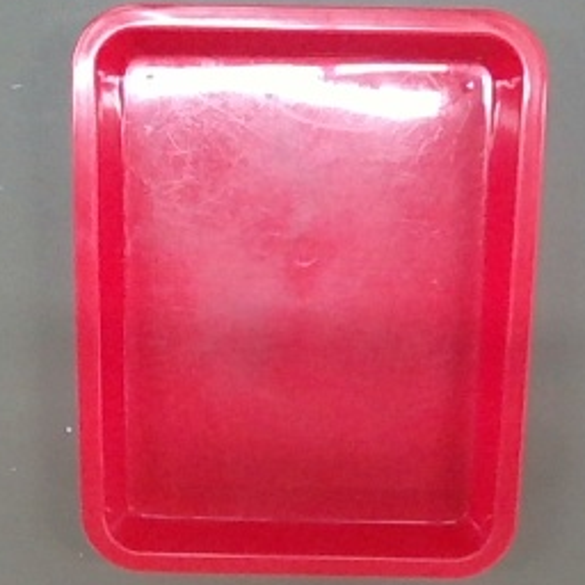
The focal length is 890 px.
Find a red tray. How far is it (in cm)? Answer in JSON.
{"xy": [305, 289], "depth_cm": 54.0}
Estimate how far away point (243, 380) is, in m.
0.55
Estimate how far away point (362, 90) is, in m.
0.52
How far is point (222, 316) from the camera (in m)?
0.54
